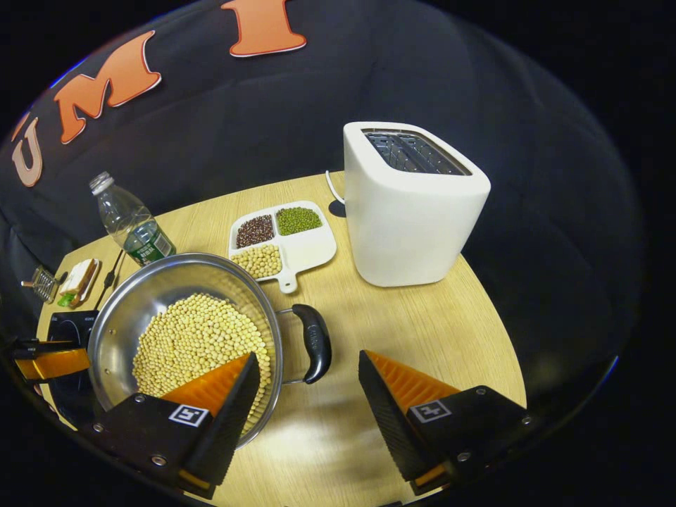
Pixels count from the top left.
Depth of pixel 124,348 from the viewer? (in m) 0.182 m
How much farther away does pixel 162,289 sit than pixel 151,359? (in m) 0.050 m
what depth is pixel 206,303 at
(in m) 0.248 m
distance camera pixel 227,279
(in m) 0.234 m
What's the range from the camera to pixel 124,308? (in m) 0.200 m
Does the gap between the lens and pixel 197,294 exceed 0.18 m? yes
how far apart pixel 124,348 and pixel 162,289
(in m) 0.115 m
